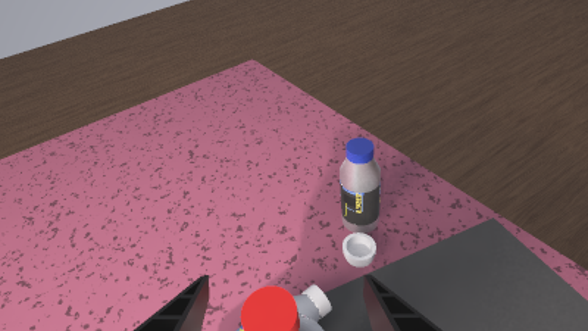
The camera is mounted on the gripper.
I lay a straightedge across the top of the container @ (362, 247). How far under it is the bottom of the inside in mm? Around 13 mm
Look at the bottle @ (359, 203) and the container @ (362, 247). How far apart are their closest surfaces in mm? Around 12 mm
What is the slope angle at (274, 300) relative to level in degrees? Around 0°
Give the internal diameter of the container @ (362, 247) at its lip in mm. Around 29 mm
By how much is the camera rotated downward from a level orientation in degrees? Around 41°
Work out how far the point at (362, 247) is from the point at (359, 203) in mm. Around 55 mm
